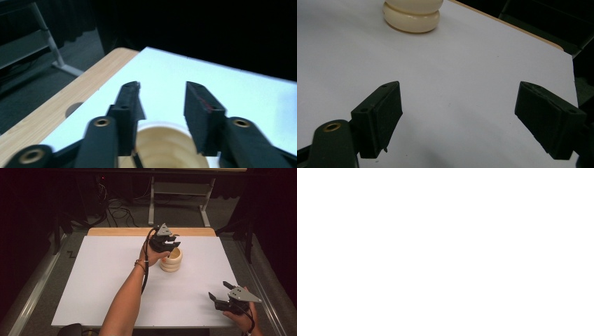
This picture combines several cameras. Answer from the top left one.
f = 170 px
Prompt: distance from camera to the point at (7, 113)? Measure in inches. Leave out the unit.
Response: 48

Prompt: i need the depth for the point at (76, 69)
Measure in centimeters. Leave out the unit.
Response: 154

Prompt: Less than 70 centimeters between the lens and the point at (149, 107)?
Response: Yes

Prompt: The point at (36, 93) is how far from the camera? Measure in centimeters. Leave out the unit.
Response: 136

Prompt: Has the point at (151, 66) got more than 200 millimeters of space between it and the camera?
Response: Yes

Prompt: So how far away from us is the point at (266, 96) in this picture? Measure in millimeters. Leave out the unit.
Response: 320

